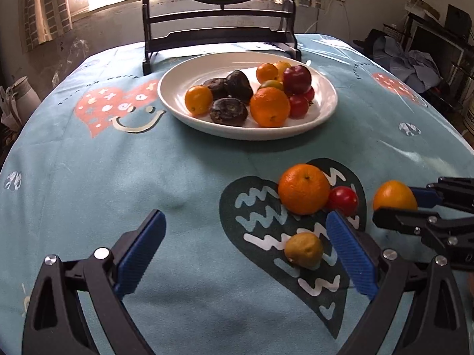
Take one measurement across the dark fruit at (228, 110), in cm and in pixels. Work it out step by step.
True span: about 4.2 cm
Edges: (210, 109), (247, 113)
Apparent span = sqrt((247 - 210)^2 + (113 - 109)^2) = 37 px
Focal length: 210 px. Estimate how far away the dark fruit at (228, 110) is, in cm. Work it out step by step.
Distance from the camera = focal length * true span / apparent span = 210 * 4.2 / 37 = 23.8 cm
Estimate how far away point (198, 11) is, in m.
0.37
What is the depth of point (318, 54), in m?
0.48
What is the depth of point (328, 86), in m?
0.29
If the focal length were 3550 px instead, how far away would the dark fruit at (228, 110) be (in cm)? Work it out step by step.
Distance from the camera = focal length * true span / apparent span = 3550 * 4.2 / 37 = 403.0 cm
